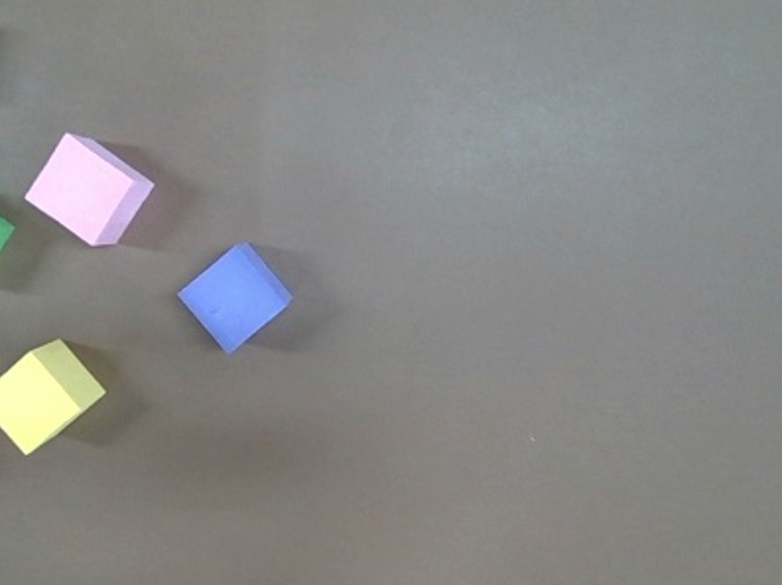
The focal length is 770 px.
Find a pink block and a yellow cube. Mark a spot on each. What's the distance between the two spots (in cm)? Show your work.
Pink block: at (85, 188), depth ≈ 56.7 cm
Yellow cube: at (34, 402), depth ≈ 59.1 cm
Gap across the image ≈ 16.9 cm
Depth gap = 59.1 - 56.7 = 2.4 cm
Distance = sqrt(gap across the image^2 + depth gap^2) = sqrt(16.9^2 + 2.4^2) = 17.1 cm
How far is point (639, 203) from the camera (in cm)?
61.9
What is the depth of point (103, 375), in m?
0.651
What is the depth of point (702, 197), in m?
0.617
